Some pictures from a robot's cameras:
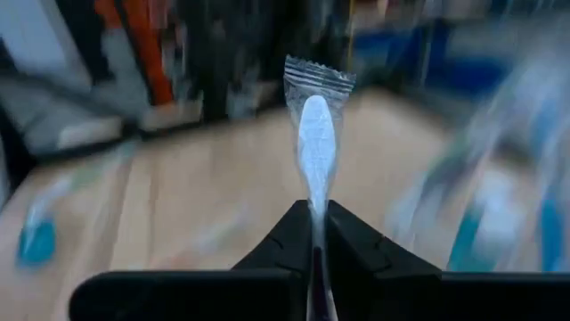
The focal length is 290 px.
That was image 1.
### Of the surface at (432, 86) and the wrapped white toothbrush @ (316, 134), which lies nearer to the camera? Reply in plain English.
From the camera's viewpoint, the closer of the surface at (432, 86) and the wrapped white toothbrush @ (316, 134) is the wrapped white toothbrush @ (316, 134).

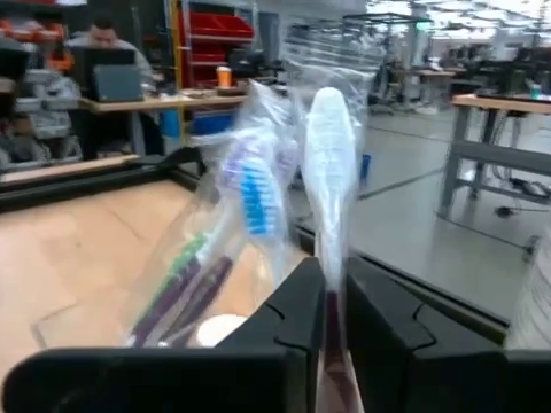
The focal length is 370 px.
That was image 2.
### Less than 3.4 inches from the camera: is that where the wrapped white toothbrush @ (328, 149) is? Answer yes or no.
No

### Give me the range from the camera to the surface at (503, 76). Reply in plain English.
The surface at (503, 76) appears at a camera distance of 90.3 inches.

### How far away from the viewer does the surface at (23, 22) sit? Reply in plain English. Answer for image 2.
The depth of the surface at (23, 22) is 66.8 inches.

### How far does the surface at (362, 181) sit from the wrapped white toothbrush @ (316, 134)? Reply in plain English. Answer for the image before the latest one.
The surface at (362, 181) lies at a distance from the wrapped white toothbrush @ (316, 134) of about 12.1 inches.

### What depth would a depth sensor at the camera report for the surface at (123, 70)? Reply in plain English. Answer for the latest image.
The distance between the lens and the surface at (123, 70) is 77.2 inches.

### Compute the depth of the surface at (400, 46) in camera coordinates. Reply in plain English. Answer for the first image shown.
Looking through the camera, the surface at (400, 46) is about 119.0 inches away.

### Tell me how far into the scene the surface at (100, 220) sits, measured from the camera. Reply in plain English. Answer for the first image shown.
Looking through the camera, the surface at (100, 220) is about 15.4 inches away.

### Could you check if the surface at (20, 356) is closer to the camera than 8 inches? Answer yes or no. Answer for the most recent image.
No

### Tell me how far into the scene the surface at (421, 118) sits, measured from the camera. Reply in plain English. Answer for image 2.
The photo places the surface at (421, 118) at a depth of 206.3 inches.

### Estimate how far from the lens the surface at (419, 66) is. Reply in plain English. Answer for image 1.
Looking through the camera, the surface at (419, 66) is about 111.2 inches away.

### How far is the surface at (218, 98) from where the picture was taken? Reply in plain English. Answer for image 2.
The distance between the lens and the surface at (218, 98) is 90.7 inches.

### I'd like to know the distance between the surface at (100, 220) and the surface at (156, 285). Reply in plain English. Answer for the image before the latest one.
The distance from the surface at (100, 220) to the surface at (156, 285) is 17.1 inches.

